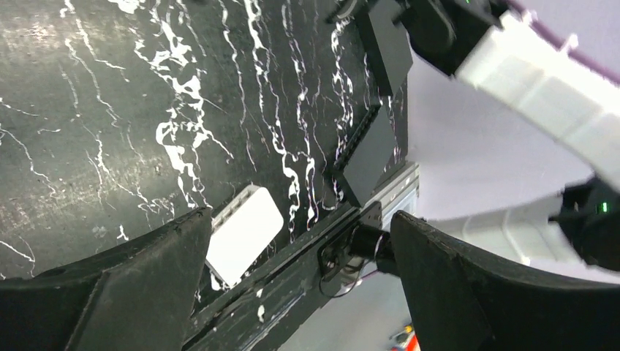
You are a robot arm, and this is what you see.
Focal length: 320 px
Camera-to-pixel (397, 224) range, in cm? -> roughly 14.2 centimeters
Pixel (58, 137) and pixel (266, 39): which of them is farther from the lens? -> pixel (266, 39)
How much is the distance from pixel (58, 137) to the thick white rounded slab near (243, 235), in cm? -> roughly 19.6 centimeters
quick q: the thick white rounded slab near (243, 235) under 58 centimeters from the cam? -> yes
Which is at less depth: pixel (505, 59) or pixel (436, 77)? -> pixel (505, 59)
